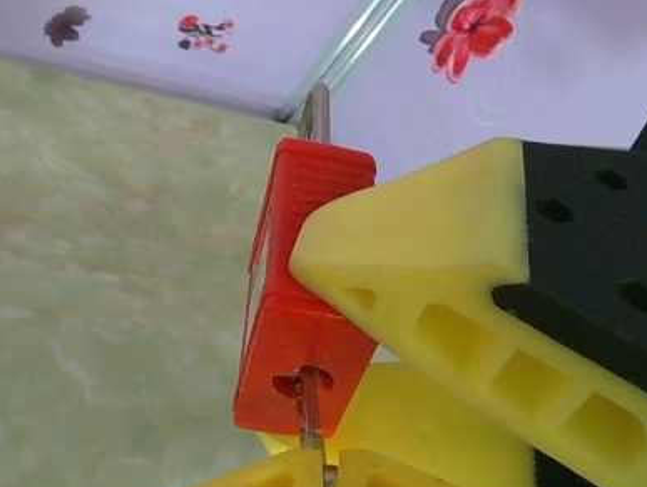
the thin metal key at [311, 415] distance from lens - 11.2 centimetres
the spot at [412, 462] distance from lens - 12.8 centimetres
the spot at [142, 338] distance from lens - 39.7 centimetres
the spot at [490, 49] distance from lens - 67.9 centimetres
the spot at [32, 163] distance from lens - 44.3 centimetres
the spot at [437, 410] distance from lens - 13.8 centimetres
